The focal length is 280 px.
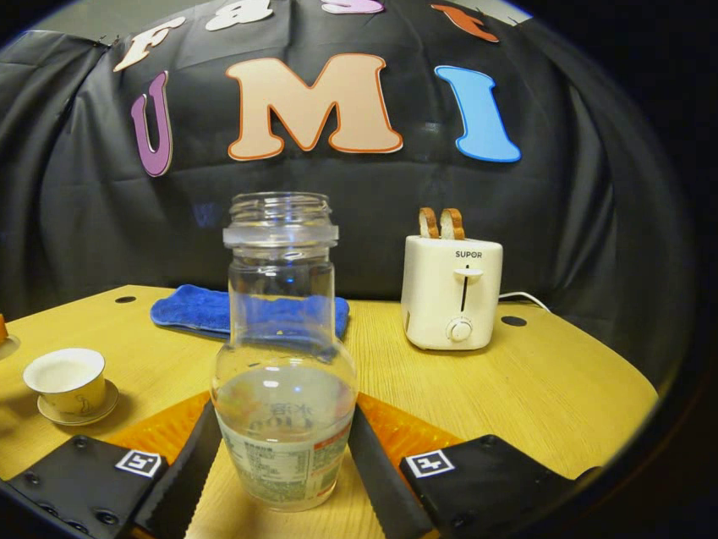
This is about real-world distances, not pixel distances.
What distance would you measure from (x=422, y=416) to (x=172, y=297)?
0.49 meters

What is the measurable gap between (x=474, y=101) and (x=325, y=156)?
0.40m

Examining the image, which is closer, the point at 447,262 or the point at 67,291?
the point at 447,262

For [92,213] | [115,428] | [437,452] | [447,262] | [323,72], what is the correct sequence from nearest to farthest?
[437,452] < [115,428] < [447,262] < [323,72] < [92,213]

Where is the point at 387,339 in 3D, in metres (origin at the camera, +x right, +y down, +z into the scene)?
(0.049, 0.124, 0.416)

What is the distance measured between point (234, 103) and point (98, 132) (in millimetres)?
619

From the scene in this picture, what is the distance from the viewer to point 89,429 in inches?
4.03

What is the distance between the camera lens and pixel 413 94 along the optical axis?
0.48 meters

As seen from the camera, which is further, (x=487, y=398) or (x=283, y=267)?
(x=487, y=398)

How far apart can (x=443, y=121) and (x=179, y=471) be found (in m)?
0.68

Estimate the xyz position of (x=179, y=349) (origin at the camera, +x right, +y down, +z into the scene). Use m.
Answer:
(-0.246, 0.132, 0.305)

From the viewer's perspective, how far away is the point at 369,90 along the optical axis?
1.568 feet

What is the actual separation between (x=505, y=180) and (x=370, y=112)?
0.33 meters

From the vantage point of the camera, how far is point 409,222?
0.56 m

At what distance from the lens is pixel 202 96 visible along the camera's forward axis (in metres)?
0.48

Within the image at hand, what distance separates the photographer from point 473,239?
0.56 m

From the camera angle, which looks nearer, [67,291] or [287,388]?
[287,388]

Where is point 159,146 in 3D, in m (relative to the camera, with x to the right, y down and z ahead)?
(-0.491, -0.380, 0.496)

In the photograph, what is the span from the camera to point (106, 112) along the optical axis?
48.0 cm

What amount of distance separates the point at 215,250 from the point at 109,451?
2.081 ft

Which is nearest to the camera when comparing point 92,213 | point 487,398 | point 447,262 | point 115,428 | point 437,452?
point 437,452

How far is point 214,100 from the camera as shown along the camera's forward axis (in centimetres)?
48.2

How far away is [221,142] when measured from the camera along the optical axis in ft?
1.70
